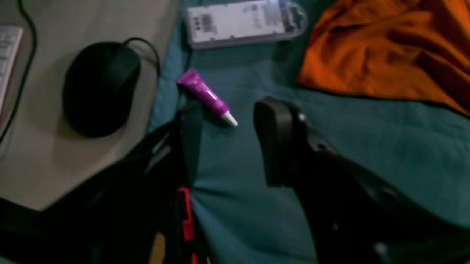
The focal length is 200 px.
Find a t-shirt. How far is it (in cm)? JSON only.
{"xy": [389, 51], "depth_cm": 24.8}
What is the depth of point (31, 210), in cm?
19.9
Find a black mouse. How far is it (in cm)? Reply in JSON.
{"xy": [99, 88], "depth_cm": 19.1}
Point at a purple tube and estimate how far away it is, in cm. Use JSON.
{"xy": [207, 96], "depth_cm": 21.8}
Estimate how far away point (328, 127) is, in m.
0.234
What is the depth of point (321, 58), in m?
0.241
